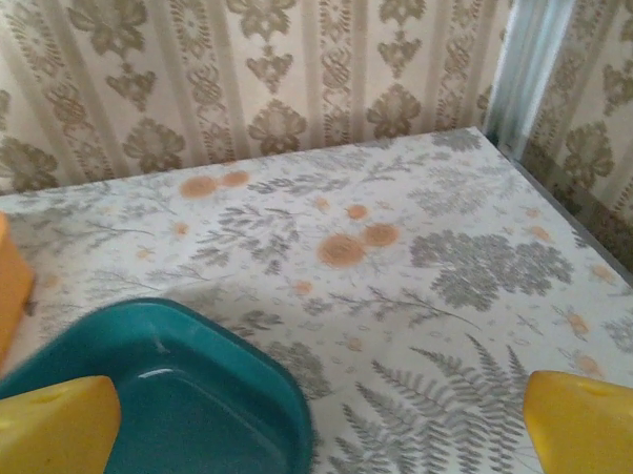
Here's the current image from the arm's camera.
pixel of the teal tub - x=188, y=407
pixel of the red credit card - not in frame
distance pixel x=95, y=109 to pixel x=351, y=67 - 10.9 inches
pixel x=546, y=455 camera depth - 3.4 inches
